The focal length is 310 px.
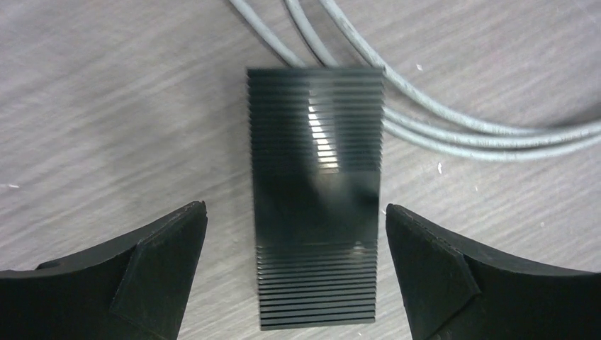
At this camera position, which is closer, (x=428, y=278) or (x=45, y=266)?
(x=45, y=266)

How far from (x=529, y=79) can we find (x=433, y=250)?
0.151 metres

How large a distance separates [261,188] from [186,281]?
53mm

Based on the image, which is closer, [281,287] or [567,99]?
[281,287]

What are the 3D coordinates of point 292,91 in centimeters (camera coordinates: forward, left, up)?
(14.4, 0.4, 3.8)

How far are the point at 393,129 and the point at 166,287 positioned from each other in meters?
0.140

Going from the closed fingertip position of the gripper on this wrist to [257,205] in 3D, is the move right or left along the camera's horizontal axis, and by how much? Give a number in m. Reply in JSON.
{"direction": "left", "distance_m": 0.019}

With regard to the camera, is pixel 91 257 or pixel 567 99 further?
pixel 567 99

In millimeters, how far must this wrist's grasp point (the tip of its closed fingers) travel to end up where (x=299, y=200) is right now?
7

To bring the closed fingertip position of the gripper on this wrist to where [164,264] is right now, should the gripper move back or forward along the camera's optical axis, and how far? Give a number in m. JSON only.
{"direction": "back", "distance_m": 0.046}

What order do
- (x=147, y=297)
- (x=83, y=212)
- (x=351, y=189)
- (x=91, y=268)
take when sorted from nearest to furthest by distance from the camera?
(x=91, y=268), (x=147, y=297), (x=351, y=189), (x=83, y=212)

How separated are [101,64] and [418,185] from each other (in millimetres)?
194

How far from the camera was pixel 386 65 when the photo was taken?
0.170 meters

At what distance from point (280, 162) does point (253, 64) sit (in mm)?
61

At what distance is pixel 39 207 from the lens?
175mm

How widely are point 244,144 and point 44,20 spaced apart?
0.122 metres

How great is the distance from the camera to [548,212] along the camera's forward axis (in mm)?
198

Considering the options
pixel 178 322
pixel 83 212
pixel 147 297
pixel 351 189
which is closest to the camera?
pixel 147 297

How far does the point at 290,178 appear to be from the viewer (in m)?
0.152

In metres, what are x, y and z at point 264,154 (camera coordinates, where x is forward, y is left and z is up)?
(0.148, 0.017, 0.008)

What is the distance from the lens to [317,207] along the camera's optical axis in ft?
0.515

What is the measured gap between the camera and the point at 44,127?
6.62 inches

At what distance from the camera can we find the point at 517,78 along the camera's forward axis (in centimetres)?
18.1

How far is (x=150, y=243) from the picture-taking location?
0.308 feet

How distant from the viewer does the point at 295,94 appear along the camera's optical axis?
0.144m

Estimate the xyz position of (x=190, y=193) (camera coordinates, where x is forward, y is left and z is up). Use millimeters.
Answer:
(180, 65, -13)

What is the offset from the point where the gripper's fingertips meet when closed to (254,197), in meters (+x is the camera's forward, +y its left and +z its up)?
(0.002, 0.020, 0.005)
